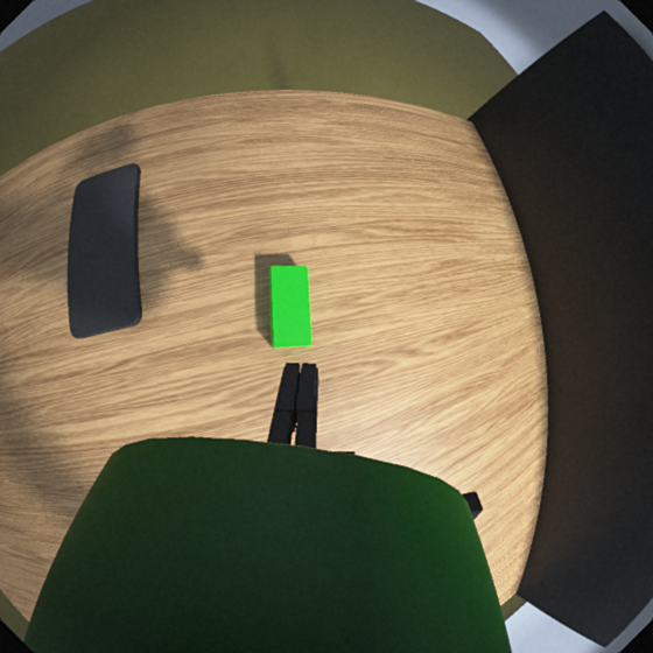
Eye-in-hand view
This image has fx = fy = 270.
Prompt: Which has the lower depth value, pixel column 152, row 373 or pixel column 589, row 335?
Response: Pixel column 152, row 373 is closest.

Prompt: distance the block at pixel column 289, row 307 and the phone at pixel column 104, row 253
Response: About 17 cm apart.

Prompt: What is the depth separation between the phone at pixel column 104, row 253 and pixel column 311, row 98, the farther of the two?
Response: Pixel column 311, row 98 is 7 cm farther back.

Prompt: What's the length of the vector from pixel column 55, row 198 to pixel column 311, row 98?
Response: Just about 31 cm.

